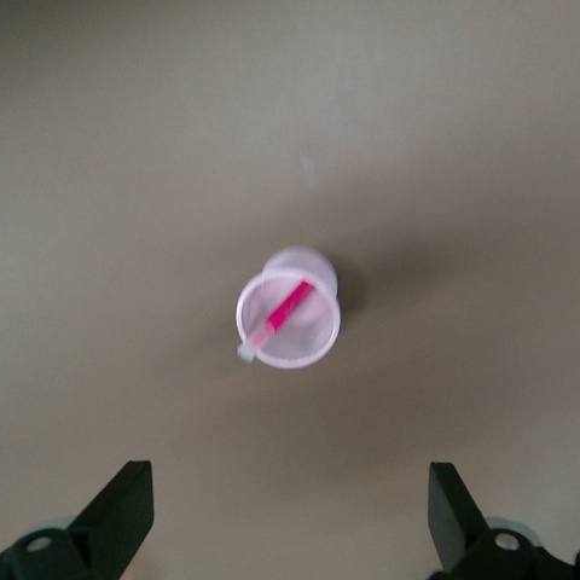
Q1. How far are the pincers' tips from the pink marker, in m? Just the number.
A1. 0.248

